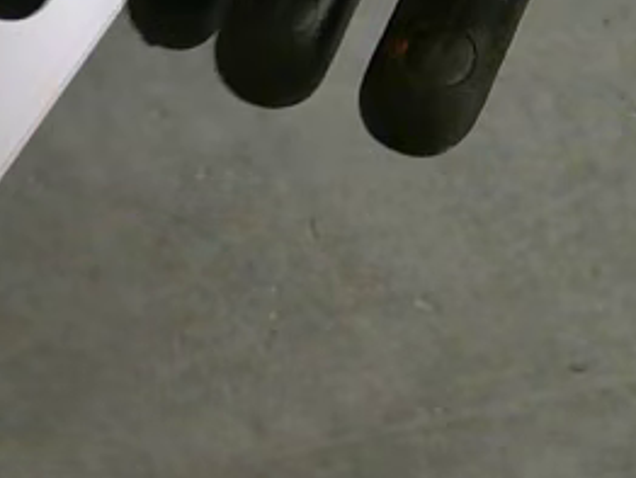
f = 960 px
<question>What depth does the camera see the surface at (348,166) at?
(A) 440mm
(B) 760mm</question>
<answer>(B) 760mm</answer>
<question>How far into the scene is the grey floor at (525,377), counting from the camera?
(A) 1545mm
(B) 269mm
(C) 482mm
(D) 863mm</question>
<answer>(D) 863mm</answer>
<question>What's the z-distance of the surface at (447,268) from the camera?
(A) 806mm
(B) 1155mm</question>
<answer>(A) 806mm</answer>
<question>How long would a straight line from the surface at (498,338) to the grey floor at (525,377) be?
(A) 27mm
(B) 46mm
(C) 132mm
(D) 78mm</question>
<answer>(B) 46mm</answer>
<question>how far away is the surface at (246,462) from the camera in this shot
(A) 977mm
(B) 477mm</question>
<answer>(A) 977mm</answer>
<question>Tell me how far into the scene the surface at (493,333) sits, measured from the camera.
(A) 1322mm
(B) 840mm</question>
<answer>(B) 840mm</answer>
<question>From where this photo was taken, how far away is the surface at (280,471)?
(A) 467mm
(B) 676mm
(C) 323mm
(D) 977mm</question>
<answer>(D) 977mm</answer>
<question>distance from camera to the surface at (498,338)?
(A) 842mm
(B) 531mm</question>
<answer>(A) 842mm</answer>
